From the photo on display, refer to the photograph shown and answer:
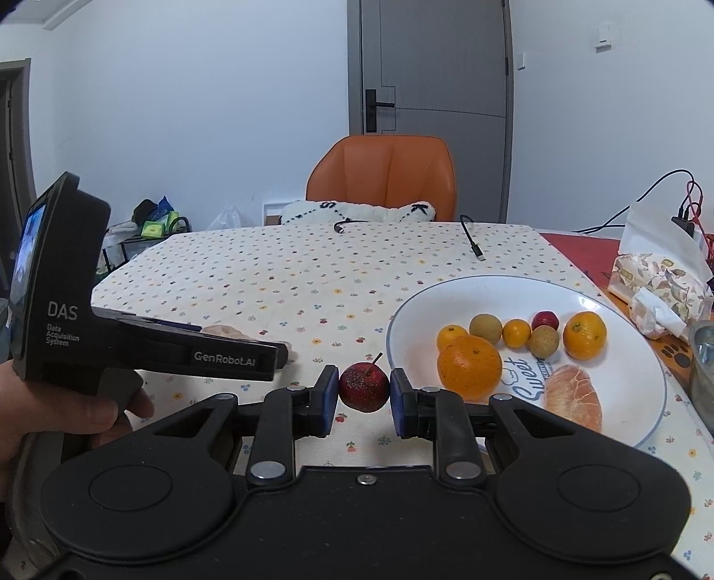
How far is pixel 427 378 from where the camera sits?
21.5 centimetres

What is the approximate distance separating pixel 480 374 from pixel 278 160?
1.776m

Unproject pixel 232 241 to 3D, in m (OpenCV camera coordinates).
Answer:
(-0.231, -0.091, 0.535)

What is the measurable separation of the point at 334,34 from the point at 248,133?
72.1 cm

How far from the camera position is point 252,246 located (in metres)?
0.508

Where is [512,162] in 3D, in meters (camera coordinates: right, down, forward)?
(0.808, -0.732, 1.631)

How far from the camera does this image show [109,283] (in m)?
0.399

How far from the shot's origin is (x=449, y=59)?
55.24 inches

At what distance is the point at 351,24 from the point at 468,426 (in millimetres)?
1901

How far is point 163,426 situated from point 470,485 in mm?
71

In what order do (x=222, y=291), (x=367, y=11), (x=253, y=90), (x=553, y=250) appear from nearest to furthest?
(x=222, y=291) → (x=553, y=250) → (x=367, y=11) → (x=253, y=90)

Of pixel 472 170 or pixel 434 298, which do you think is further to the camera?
pixel 472 170

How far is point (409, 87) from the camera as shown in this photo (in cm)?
148.9

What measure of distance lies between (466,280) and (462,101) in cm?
164.6

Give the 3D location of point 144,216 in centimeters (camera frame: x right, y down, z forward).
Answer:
(-134.4, -46.9, 165.6)

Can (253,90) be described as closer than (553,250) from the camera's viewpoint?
No

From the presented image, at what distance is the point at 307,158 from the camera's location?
1.684 metres

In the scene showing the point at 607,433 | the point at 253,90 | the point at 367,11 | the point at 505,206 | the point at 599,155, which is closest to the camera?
the point at 607,433

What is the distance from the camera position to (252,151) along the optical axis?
165.6 centimetres

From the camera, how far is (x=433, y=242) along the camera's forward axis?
50.1 centimetres

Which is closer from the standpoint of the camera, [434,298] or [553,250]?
[434,298]

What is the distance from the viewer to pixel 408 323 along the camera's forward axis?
0.244 metres

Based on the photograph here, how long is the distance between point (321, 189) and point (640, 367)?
0.981 m
